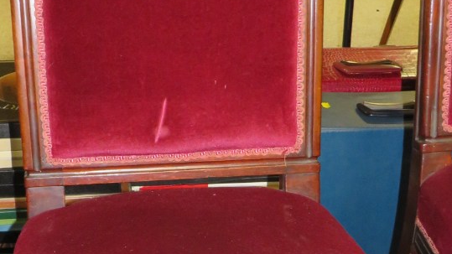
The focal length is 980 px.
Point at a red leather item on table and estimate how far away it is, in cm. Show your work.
Pixel: (354, 81)
Opposite edges: (321, 66), (402, 86)
Size in pixels = √((402 - 321)² + (86 - 66)²) = 83 px
Real size ≈ 14.8 cm
Distance from the camera = focal length · real size / size in pixels = 980 · 14.8 / 83 = 174.7 cm
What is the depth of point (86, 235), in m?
1.19
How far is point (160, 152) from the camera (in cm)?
127.9
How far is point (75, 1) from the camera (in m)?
1.20
